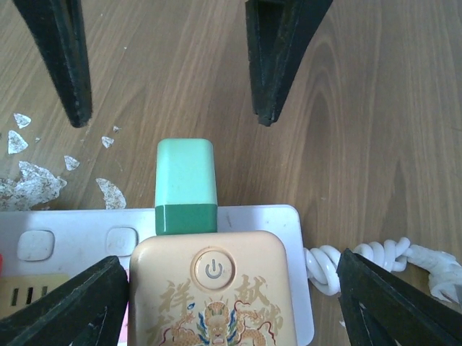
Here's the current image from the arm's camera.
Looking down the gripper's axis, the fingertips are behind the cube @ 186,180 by 1.5 inches.
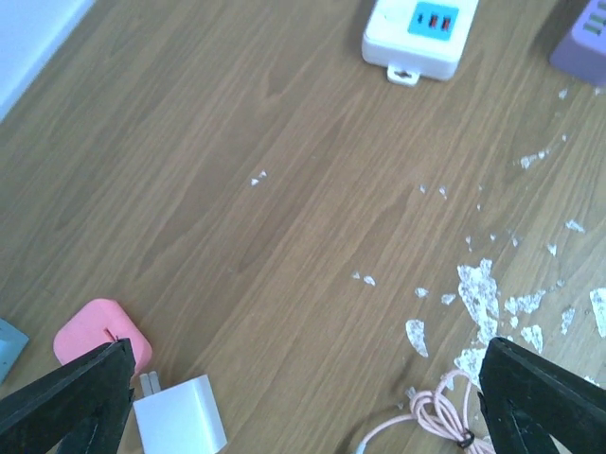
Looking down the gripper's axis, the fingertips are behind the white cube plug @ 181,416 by 3.9 inches.
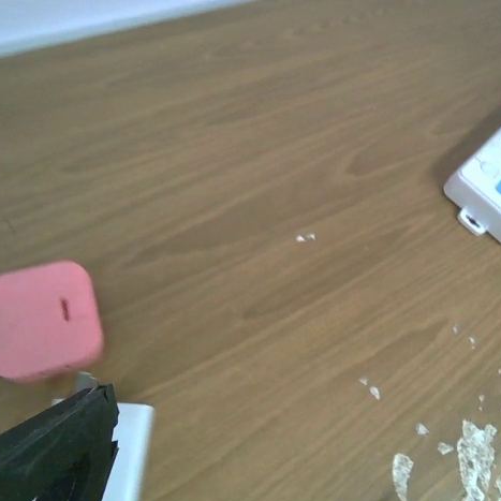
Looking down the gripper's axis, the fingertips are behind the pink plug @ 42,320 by 5.2 inches.
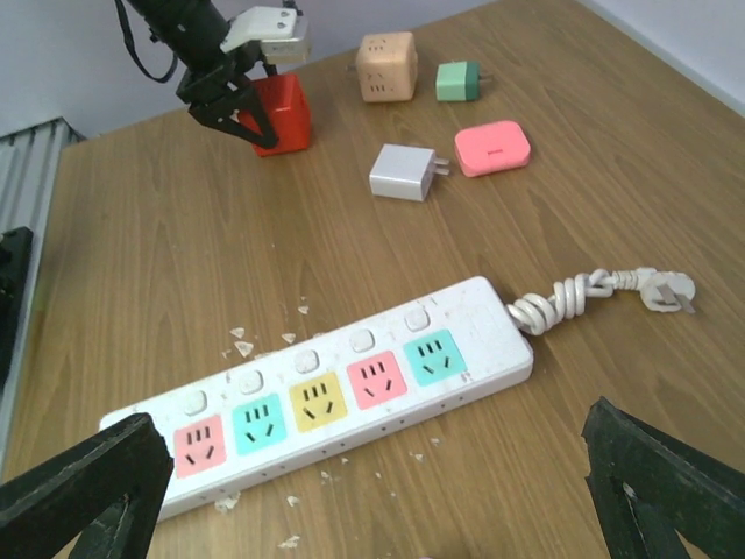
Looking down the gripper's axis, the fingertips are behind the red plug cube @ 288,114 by 16.6 inches.
